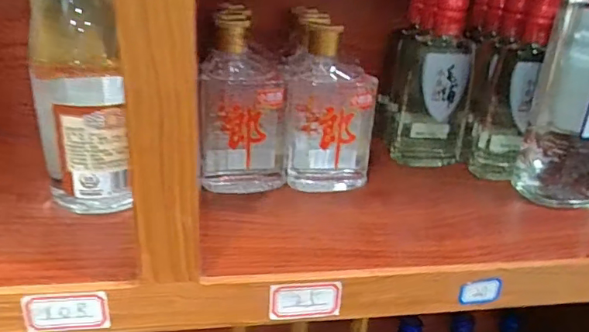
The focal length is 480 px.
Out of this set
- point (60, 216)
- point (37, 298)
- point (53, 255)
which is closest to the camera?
point (37, 298)

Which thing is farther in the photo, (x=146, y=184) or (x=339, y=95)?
(x=339, y=95)

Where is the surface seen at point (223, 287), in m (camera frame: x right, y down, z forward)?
(-0.041, 0.070, 0.279)

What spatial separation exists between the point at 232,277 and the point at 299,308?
46 millimetres

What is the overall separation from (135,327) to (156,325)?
1.2 centimetres

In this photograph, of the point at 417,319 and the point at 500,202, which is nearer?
the point at 500,202

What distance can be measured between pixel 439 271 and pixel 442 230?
5.4 cm

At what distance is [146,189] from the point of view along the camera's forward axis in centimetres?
24.5

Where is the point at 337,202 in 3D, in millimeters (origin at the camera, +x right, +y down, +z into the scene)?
(34, 28, 380)

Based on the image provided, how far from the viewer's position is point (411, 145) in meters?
0.444

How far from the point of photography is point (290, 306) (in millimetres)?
290

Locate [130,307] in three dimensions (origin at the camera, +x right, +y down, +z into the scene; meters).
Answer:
(-0.092, 0.079, 0.270)

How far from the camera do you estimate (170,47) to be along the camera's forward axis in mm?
220

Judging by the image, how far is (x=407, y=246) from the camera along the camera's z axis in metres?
0.322

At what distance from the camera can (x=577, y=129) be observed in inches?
14.06

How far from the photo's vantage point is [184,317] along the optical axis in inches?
11.03

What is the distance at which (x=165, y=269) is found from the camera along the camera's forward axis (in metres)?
0.265

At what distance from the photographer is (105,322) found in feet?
0.892

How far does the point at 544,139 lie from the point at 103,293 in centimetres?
33.5

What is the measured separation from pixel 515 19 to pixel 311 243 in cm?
26.5

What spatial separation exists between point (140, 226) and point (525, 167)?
31.5 centimetres

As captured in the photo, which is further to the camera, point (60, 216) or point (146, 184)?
point (60, 216)

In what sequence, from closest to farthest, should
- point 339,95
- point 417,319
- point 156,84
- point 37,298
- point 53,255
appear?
point 156,84, point 37,298, point 53,255, point 339,95, point 417,319
